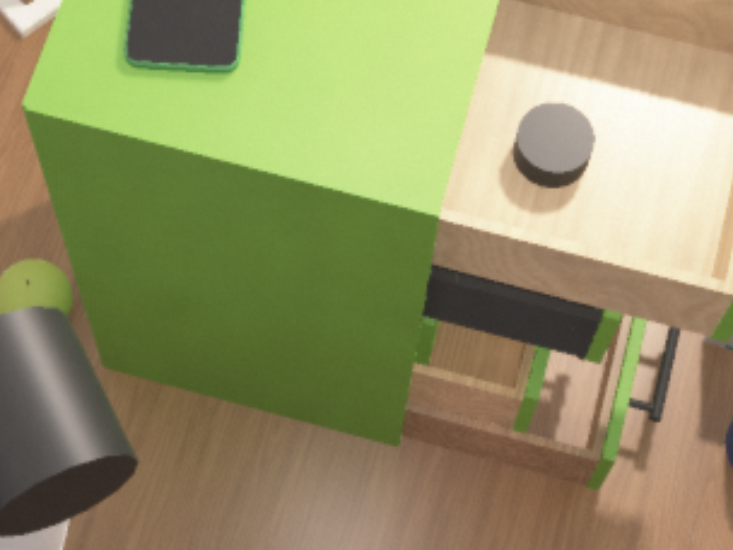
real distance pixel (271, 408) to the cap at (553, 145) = 1.6 feet.
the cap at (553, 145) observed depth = 4.1 feet.
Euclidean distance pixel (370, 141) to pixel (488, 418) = 1.4 feet.
